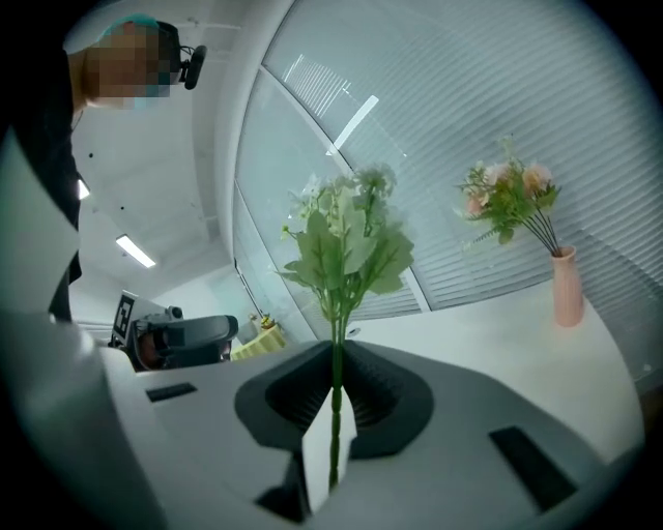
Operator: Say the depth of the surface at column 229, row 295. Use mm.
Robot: 3101mm
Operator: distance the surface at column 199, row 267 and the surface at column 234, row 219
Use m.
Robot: 2.101m
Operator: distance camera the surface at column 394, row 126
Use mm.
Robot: 345mm
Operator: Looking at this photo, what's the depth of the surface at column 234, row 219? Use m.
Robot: 1.904m
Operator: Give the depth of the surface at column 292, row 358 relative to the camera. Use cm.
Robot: 7.7cm
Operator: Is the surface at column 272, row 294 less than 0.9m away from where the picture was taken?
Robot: No
